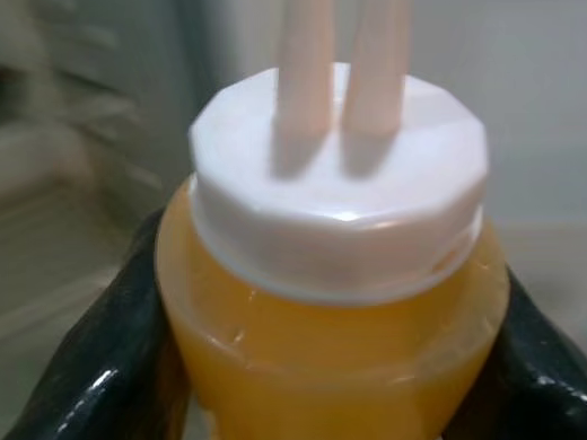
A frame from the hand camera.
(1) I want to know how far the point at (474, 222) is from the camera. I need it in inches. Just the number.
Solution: 2.4
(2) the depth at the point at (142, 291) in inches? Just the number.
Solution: 2.4
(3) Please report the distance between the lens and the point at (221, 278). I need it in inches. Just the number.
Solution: 2.3
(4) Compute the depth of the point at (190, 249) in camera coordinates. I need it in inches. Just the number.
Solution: 2.4
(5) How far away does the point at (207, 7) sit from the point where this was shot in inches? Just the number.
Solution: 10.6
